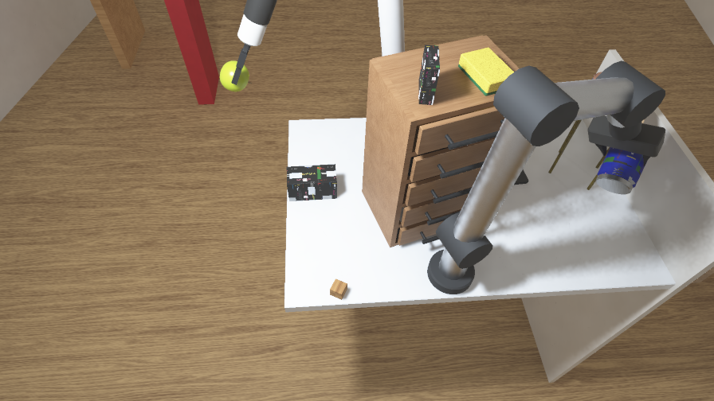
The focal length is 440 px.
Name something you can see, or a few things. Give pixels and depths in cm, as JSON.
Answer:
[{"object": "block", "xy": [338, 289], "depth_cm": 106.9}, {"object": "box", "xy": [429, 74], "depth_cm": 79.8}, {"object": "jar", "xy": [620, 171], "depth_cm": 105.3}]

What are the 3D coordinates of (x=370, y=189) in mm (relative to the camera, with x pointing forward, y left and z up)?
(1208, -36, 30)

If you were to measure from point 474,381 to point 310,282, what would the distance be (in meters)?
1.093

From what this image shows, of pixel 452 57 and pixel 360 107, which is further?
pixel 360 107

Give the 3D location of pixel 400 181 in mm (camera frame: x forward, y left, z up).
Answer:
(966, -96, 41)

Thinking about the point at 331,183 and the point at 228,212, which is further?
the point at 228,212

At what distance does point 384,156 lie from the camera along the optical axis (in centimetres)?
101.9

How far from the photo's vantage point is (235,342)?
190.7 centimetres

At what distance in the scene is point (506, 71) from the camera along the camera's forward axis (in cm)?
87.6

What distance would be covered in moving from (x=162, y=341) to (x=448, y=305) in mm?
1281

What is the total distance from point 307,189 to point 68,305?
1.481m

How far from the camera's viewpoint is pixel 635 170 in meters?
1.052

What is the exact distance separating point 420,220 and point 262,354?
3.721ft

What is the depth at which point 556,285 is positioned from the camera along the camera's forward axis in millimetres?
1129

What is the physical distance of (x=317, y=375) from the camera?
1.831 meters

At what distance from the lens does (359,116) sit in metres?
2.810

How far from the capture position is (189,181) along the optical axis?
244.5cm

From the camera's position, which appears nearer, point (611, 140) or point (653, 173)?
point (611, 140)
